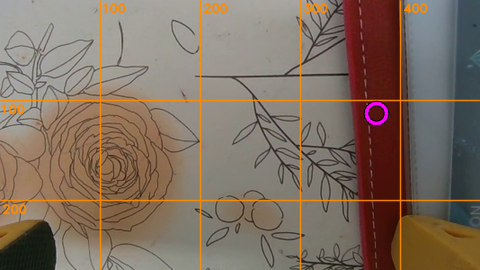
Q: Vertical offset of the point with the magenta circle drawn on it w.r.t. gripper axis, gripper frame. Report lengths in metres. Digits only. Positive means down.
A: -0.031
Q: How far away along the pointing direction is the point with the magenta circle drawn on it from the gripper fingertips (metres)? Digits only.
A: 0.012
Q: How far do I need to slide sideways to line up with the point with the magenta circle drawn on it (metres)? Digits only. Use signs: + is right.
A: 0.039
